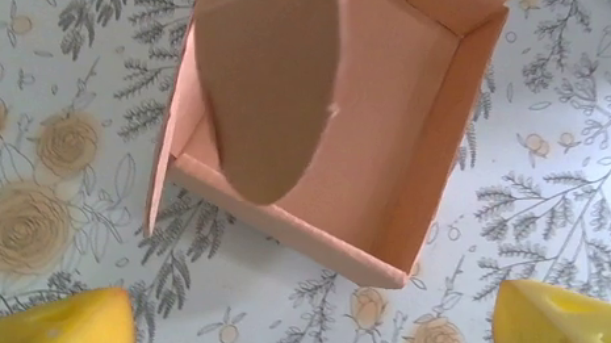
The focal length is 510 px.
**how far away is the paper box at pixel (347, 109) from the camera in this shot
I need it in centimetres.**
25.0

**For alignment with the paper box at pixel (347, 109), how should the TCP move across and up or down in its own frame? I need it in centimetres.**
right by 1.9, then down by 3.2

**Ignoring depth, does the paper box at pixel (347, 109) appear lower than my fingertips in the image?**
no

